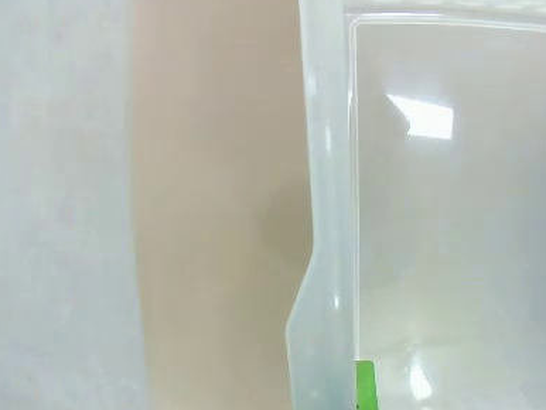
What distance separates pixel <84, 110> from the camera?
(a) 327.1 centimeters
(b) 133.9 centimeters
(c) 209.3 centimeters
(b) 133.9 centimeters
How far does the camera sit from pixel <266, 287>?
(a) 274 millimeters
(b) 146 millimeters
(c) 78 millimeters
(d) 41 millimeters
(a) 274 millimeters
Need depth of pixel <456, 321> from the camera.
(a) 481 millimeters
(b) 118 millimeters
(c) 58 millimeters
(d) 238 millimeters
(d) 238 millimeters
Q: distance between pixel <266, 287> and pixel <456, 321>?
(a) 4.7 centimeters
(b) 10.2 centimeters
(b) 10.2 centimeters
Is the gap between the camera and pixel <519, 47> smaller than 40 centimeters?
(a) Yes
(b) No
(a) Yes
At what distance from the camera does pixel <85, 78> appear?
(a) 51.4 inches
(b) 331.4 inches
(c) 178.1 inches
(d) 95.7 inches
(a) 51.4 inches
